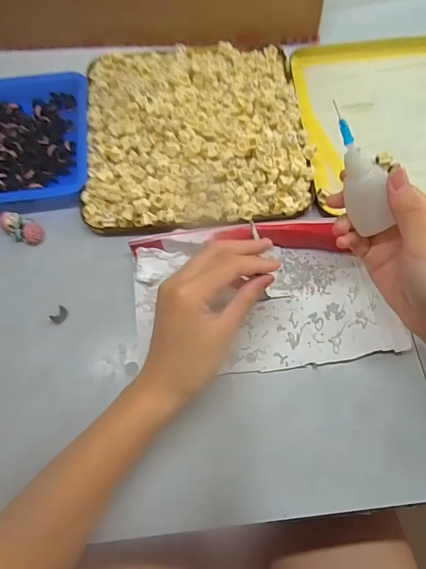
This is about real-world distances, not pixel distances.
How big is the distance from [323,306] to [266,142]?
17.5 centimetres

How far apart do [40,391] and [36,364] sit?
0.03m

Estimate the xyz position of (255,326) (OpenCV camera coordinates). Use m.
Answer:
(0.039, 0.038, 0.333)

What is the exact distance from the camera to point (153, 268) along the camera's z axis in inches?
13.87

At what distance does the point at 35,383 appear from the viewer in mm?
322

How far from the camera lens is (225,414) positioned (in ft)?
1.02

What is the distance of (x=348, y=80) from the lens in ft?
1.44

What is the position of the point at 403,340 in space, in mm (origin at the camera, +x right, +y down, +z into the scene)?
(167, 50, 323)

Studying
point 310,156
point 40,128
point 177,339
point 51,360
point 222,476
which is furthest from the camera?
point 40,128

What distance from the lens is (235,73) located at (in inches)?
17.18

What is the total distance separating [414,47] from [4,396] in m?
0.59

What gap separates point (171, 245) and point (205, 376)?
13.8 centimetres

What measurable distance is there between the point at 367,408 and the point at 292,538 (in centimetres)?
24.9

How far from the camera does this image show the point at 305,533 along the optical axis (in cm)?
45.2

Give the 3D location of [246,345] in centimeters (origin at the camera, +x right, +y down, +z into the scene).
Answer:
(2.9, 5.4, 32.7)

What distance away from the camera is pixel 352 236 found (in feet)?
0.96

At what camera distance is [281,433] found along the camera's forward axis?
313 millimetres

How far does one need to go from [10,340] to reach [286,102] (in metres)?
0.37

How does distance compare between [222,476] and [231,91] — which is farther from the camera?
[231,91]

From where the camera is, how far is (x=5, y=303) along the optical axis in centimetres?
34.8

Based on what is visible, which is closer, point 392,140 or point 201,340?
point 201,340

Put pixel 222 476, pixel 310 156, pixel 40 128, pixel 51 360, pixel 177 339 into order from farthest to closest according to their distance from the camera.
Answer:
pixel 40 128 → pixel 310 156 → pixel 51 360 → pixel 222 476 → pixel 177 339

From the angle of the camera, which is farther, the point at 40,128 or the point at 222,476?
the point at 40,128
